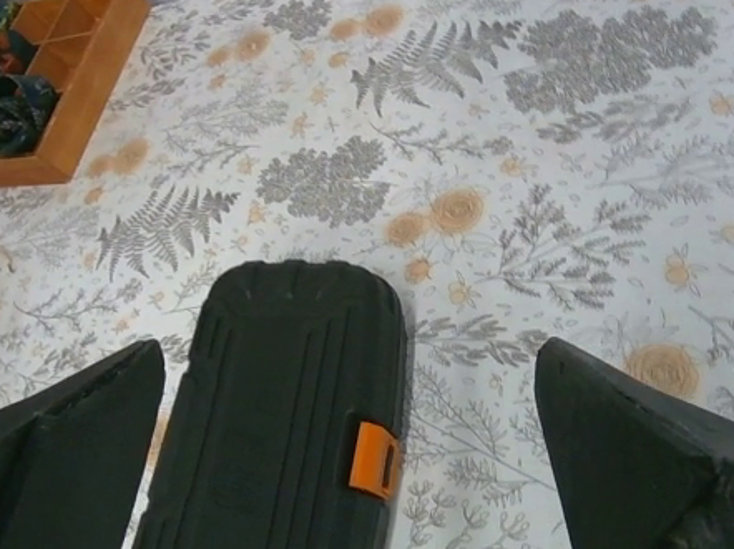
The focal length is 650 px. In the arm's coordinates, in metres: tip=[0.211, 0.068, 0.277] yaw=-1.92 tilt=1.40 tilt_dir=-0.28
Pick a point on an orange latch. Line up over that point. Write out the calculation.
Orange latch: pixel (374, 466)
Where the gripper would land: (536, 519)
Offset right in the image ~ -0.079 m
Offset up in the image ~ 0.026 m
Image right, in the arm's axes = (cos(yaw), sin(yaw)) = (cos(-1.92), sin(-1.92)) = (-0.342, -0.940)
Image up, in the arm's axes = (-sin(yaw), cos(yaw)) = (0.940, -0.342)
Move = offset right * image right + offset up * image up = -0.079 * (-0.342, -0.940) + 0.026 * (0.940, -0.342) = (0.051, 0.065) m
New position = tip + move = (0.211, 0.068) + (0.051, 0.065) = (0.262, 0.133) m
Length of the move = sqrt(0.051**2 + 0.065**2) = 0.083 m
Lined up before the move (within 0.02 m)? 0.083 >= 0.02, so no
